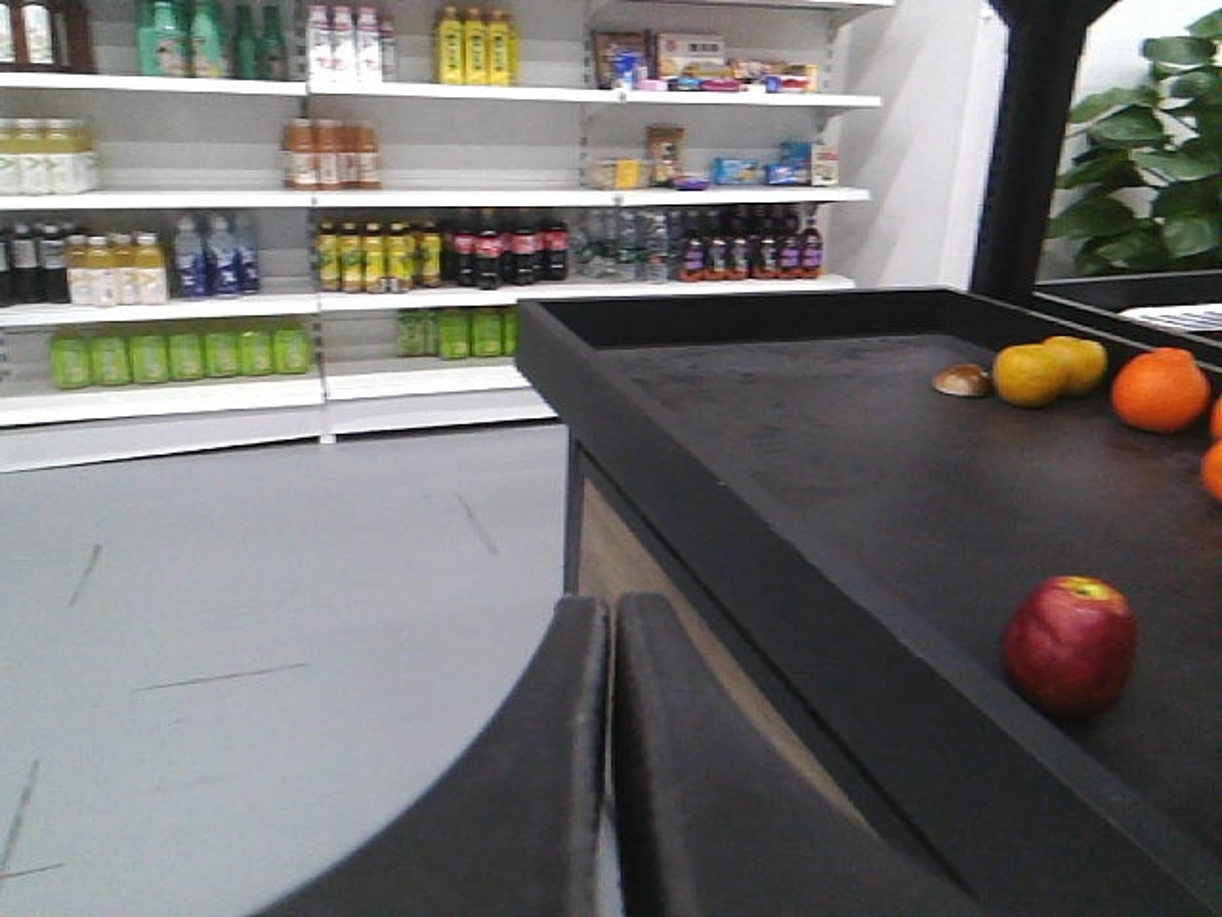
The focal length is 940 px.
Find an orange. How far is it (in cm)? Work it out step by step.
Pixel: (1159, 390)
Edge pixels: (1160, 348), (1160, 432)
Size in pixels = 432 - 348 = 84 px
Real size: about 9.6 cm
Distance from the camera = focal length * real size / size in pixels = 940 * 9.6 / 84 = 107.4 cm
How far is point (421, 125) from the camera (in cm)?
296.7
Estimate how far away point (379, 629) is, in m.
1.87
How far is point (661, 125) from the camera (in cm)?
320.5
